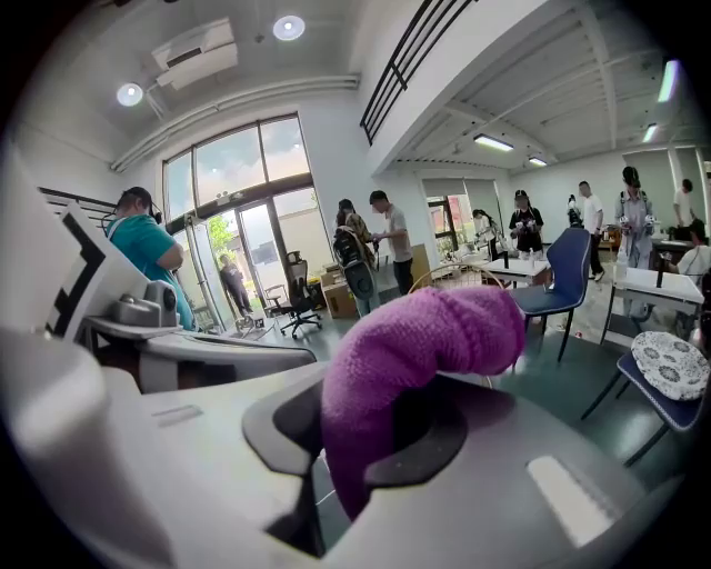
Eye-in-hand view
Prompt: Report the depth value at the spot at column 399, row 225.
Response: 6.3 feet

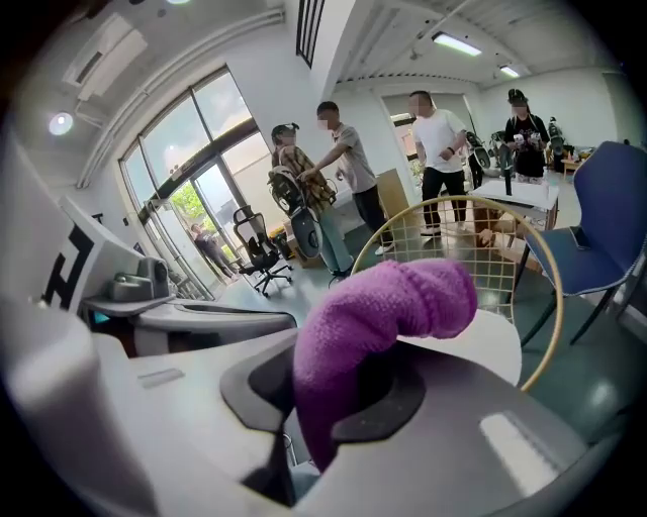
Prompt: Report the depth value at the spot at column 239, row 298.
Response: 7.7 feet

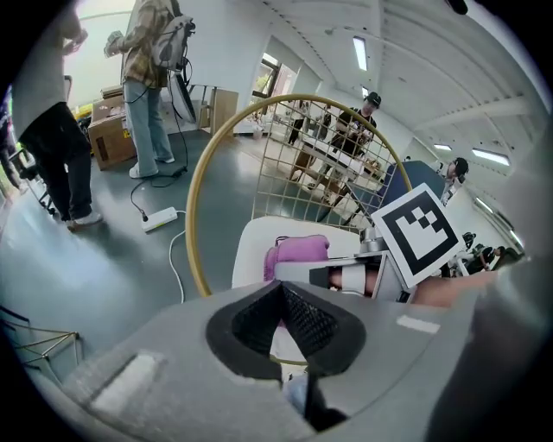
Prompt: Report the depth value at the spot at column 278, row 249.
Response: 0.6 feet

